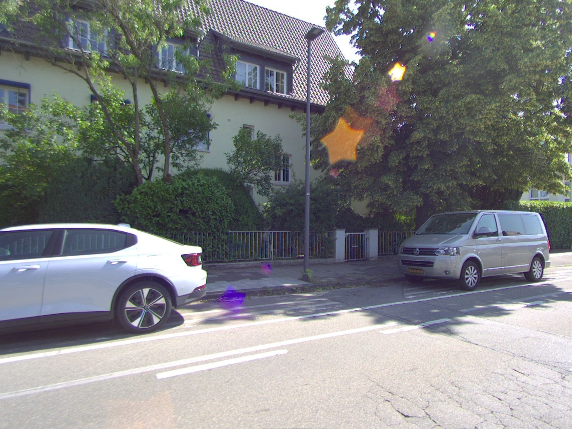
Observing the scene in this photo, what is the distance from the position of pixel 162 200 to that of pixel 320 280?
15.7 feet

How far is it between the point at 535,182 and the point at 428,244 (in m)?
11.4

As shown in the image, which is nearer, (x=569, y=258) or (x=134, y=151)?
(x=134, y=151)

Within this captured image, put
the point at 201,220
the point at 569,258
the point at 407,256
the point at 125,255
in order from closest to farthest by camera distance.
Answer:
the point at 125,255
the point at 407,256
the point at 201,220
the point at 569,258

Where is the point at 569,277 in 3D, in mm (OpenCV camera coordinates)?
(8041, 1728, 9657)

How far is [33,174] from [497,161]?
1633cm

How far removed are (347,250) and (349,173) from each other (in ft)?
10.2

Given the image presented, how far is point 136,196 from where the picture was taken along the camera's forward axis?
9431 mm

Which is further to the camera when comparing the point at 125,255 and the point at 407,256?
the point at 407,256

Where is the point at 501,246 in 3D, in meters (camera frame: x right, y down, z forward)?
(5.57, 0.80, 8.87)

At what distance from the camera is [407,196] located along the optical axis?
12033mm

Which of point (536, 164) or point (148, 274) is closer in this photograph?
point (148, 274)

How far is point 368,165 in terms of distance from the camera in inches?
558

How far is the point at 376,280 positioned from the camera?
950cm

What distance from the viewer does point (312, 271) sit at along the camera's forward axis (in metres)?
9.95

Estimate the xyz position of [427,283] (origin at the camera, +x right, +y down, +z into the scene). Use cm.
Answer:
(368, 172, 901)

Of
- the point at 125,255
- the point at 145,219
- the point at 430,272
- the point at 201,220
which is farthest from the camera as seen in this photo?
the point at 201,220

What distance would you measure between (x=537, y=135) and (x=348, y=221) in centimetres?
784

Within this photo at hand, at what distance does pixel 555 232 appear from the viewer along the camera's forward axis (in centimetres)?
2001

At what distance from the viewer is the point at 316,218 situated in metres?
12.1

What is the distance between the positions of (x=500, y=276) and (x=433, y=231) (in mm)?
2992

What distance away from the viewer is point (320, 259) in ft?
40.3

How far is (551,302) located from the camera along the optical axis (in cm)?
672
